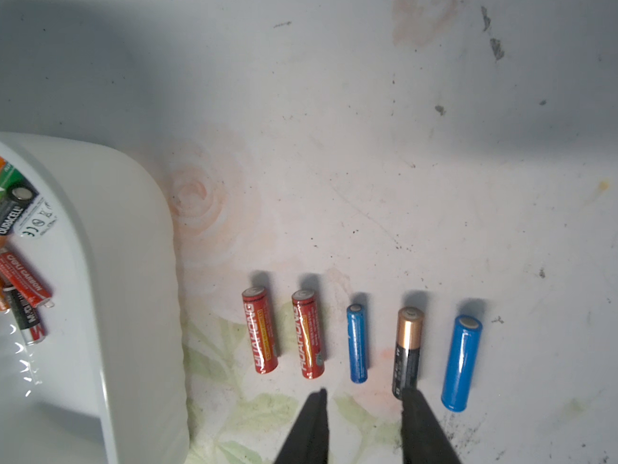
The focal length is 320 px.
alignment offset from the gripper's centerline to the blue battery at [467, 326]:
Right 5.7 cm and down 3.2 cm
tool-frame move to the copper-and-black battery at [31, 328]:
Left 23.0 cm, down 7.8 cm and forward 10.5 cm
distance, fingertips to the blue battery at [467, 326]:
9.0 cm
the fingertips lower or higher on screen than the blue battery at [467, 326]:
Lower
